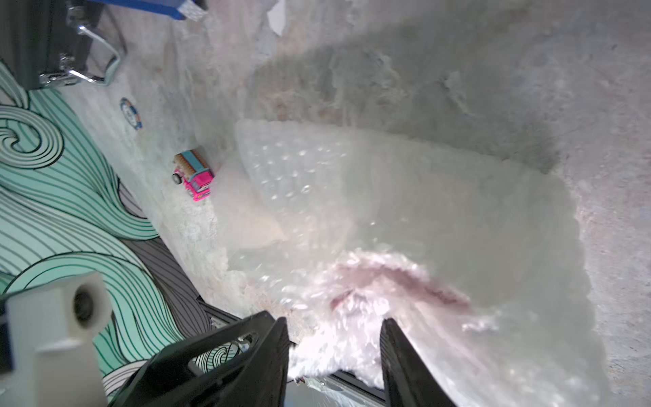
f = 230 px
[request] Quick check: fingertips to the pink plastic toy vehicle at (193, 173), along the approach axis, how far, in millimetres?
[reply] 191mm ahead.
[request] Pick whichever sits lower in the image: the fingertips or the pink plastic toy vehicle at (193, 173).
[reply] In the image, the fingertips appear lower than the pink plastic toy vehicle at (193, 173).
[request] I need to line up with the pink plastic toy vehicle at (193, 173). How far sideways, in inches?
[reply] 6.4in to the left to line up with the pink plastic toy vehicle at (193, 173).
